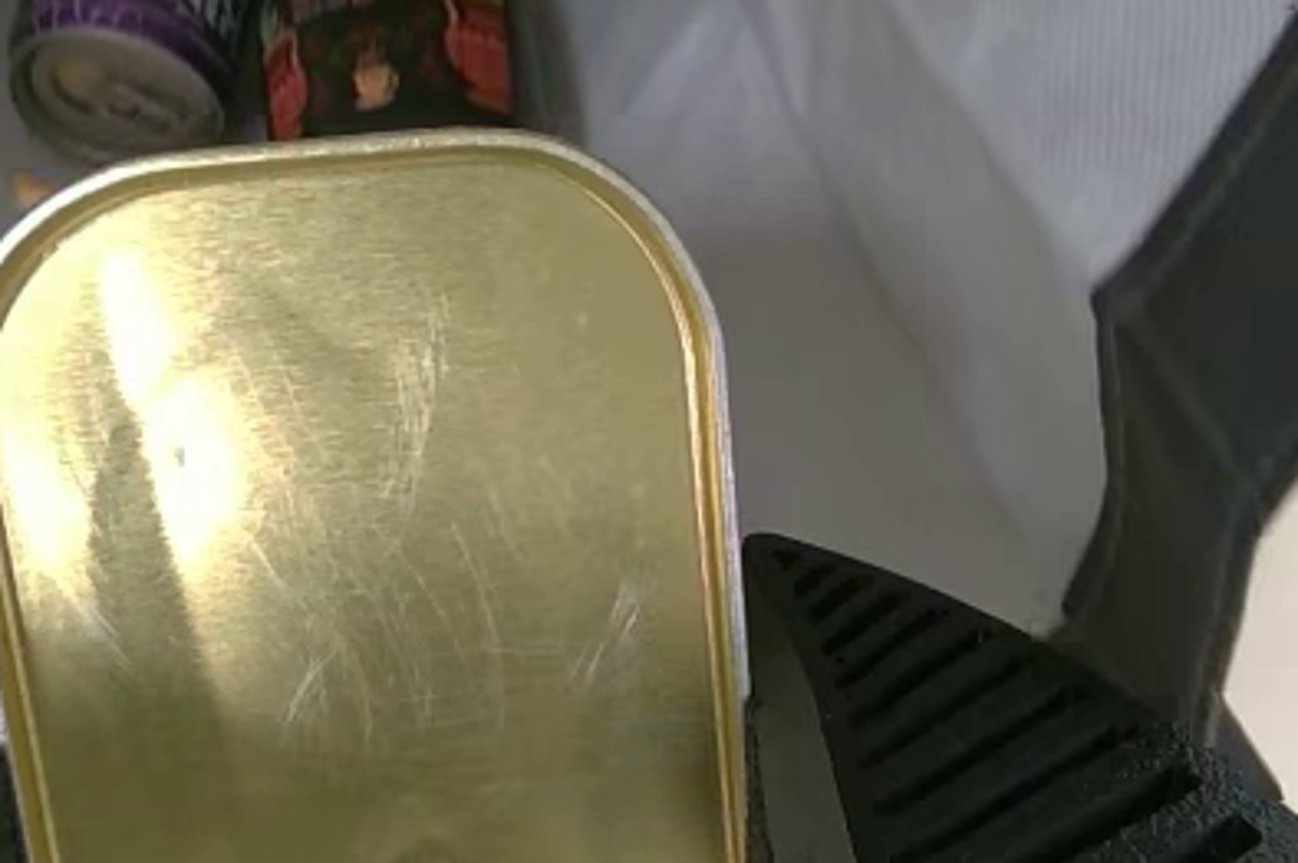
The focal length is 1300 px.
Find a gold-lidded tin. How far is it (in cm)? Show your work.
Position in the image: (331, 436)
Edge pixels: (9, 750), (744, 689)
Size in the image = sqrt((744 - 9)**2 + (750 - 689)**2) = 738 px
Actual size ~ 5.3 cm
Distance = focal length * actual size / size in the image = 1300 * 5.3 / 738 = 9.3 cm
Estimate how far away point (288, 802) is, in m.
0.09
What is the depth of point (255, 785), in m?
0.09
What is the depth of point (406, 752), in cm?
9.4
